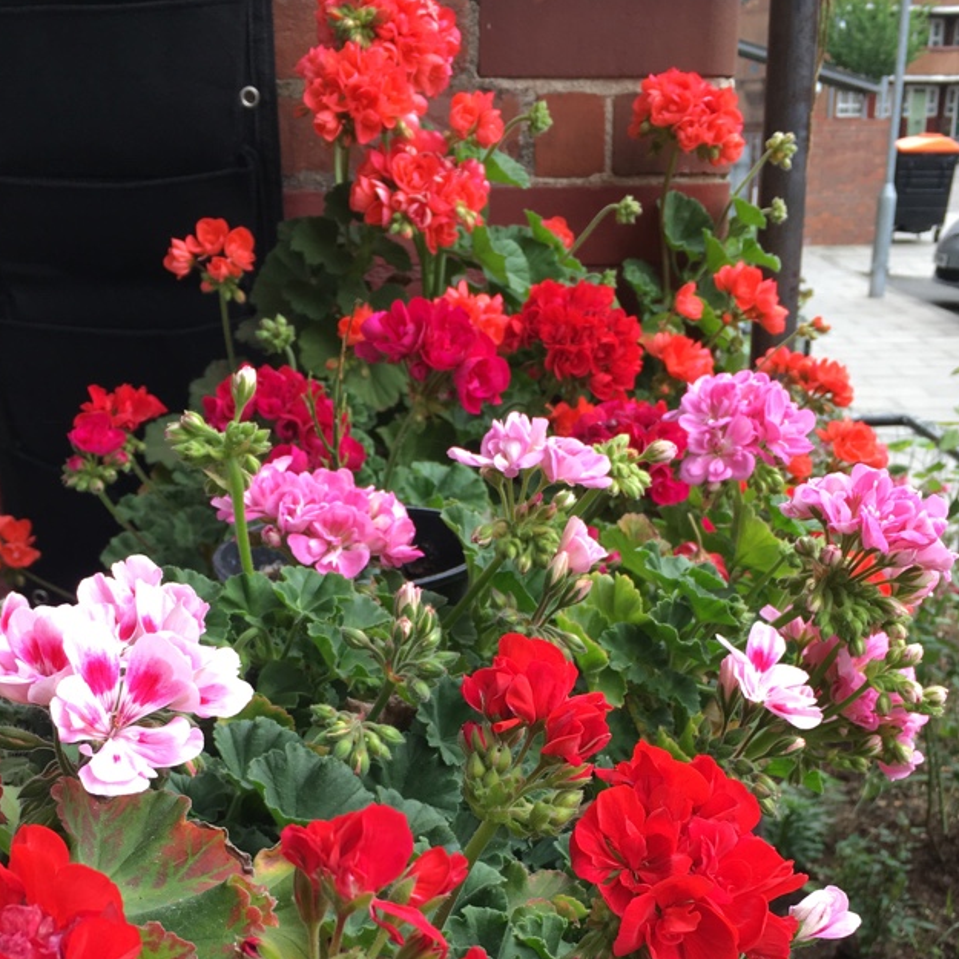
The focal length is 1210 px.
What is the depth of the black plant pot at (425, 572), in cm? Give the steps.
Edges: (214, 551), (467, 574)
True size ≈ 23.0 cm
Apparent size = √((467 - 214)² + (574 - 551)²) = 254 px
Distance from the camera = focal length × true size / apparent size = 1210 × 23.0 / 254 = 109.6 cm
